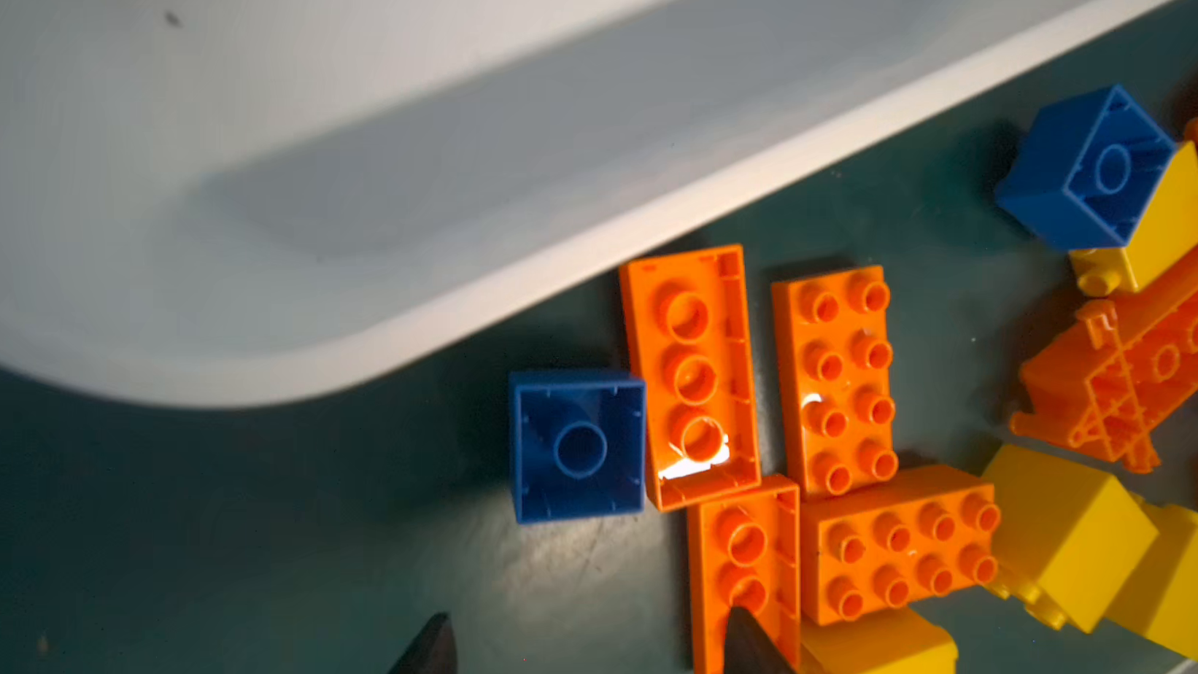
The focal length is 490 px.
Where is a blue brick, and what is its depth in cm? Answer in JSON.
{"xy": [1080, 183], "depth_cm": 14.6}
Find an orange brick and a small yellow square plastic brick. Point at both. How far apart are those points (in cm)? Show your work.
Orange brick: at (896, 541), depth ≈ 14.9 cm
Small yellow square plastic brick: at (1071, 541), depth ≈ 15.1 cm
Difference in the image plane ≈ 5.6 cm
Depth difference = 15.1 - 14.9 = 0.2 cm
Straight-line distance = sqrt(difference in the image plane^2 + depth difference^2) = sqrt(5.6^2 + 0.2^2) = 5.6 cm
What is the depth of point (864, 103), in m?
0.075
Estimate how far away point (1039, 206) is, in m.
0.149
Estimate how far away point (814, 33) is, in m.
0.138
